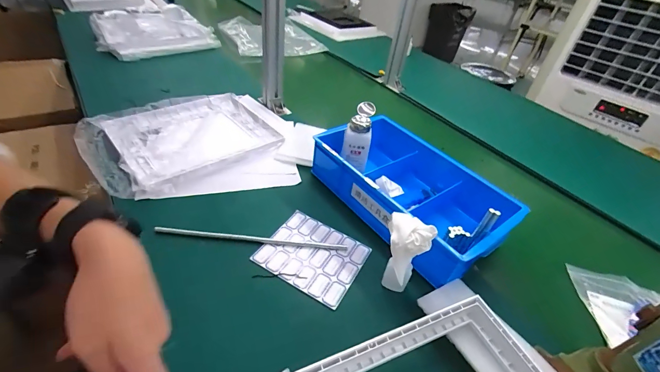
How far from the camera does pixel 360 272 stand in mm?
490

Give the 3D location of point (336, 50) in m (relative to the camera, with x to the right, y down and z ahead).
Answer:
(0.029, -0.602, 1.419)

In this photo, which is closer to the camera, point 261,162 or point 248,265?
point 248,265

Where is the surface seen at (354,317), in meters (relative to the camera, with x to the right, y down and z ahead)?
(0.033, 0.177, 0.433)

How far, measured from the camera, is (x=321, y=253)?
1.663ft

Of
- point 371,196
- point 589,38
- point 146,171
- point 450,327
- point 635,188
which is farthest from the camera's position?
point 589,38

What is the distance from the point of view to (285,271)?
476 mm

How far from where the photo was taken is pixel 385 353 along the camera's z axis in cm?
35.9

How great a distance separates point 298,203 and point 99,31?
94.4 cm

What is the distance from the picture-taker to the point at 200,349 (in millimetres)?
382

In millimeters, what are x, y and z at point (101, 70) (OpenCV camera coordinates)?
(-717, -361, 1004)

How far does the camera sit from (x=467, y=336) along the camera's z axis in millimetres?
392

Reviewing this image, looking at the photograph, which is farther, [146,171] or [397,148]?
[397,148]

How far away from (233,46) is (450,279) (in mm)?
1087

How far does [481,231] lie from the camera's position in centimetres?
46.3

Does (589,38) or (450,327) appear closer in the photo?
(450,327)

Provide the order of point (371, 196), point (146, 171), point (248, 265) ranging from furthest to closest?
point (146, 171) → point (371, 196) → point (248, 265)

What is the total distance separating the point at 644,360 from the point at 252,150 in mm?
618

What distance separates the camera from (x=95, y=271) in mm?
245

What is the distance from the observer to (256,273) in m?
0.468

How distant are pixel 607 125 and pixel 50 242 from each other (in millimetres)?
1417

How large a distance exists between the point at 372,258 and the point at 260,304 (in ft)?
0.611

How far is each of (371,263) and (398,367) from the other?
5.99 inches
